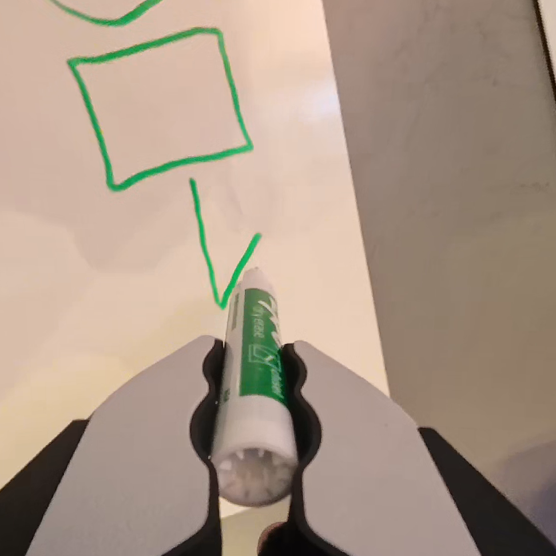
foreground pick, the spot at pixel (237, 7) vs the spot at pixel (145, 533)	the spot at pixel (145, 533)
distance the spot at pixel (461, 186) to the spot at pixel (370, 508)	7.8 inches
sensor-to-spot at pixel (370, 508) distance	2.8 inches
